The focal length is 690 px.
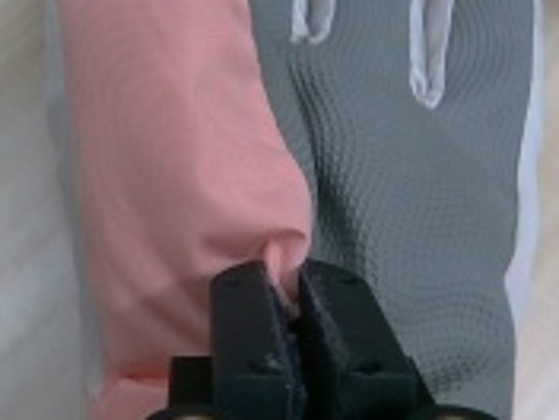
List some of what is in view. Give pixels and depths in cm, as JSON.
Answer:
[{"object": "pink-and-grey glove", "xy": [376, 147], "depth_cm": 14.9}]

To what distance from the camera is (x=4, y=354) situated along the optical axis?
138mm

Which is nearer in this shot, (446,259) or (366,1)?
(446,259)

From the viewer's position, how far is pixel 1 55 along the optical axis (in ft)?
0.541

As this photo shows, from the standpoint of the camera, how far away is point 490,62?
0.179 metres

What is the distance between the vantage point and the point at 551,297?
168 mm

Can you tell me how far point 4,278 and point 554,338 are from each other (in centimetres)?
12.6

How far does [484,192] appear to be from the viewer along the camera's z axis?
16.1 centimetres

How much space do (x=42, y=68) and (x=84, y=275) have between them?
0.181 feet

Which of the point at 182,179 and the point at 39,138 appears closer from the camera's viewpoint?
the point at 182,179

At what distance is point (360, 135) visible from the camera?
14.8 centimetres

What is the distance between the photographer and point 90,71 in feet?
0.397

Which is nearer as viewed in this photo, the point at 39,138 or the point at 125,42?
the point at 125,42

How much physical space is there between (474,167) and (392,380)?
3.84 inches

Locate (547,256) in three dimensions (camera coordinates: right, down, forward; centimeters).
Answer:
(6.5, 1.2, 17.3)

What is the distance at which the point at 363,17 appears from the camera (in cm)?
17.3

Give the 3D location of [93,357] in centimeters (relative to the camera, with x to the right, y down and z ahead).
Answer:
(-3.8, 3.0, 13.7)

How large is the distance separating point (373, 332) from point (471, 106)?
0.101 meters
